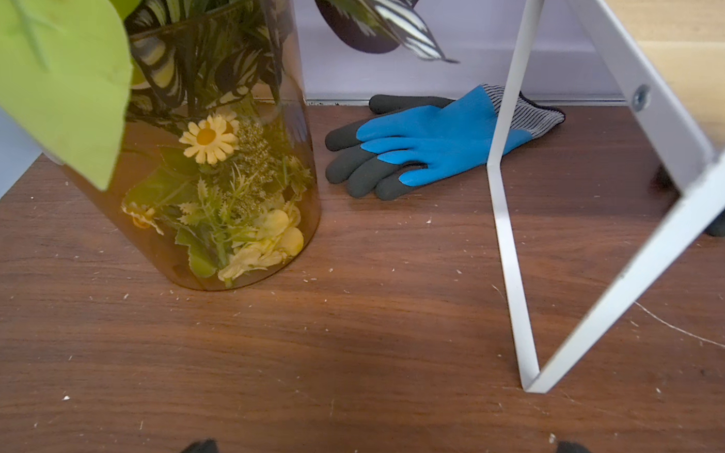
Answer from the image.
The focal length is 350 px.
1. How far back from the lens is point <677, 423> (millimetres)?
roughly 185mm
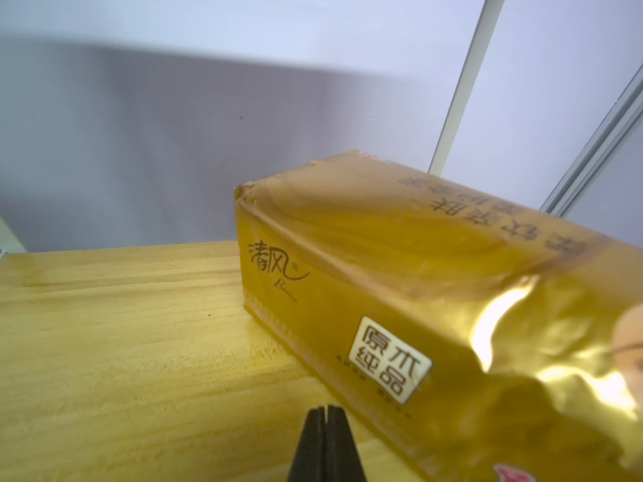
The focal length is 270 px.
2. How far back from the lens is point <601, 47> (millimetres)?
roughly 372mm
